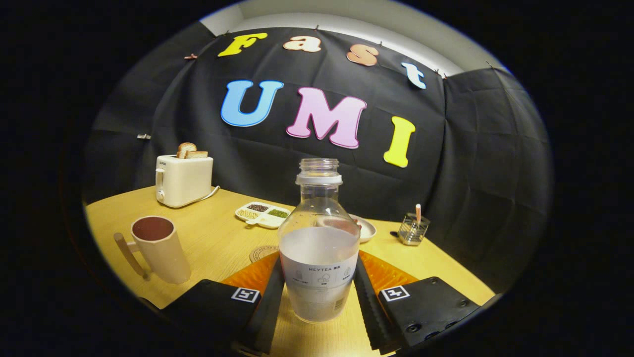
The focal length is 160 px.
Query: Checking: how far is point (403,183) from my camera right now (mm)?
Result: 804
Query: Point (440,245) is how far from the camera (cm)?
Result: 67
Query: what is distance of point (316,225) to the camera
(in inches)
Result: 4
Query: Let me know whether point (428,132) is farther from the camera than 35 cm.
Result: Yes.
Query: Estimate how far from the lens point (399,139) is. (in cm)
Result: 76
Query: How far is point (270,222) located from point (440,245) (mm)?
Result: 899
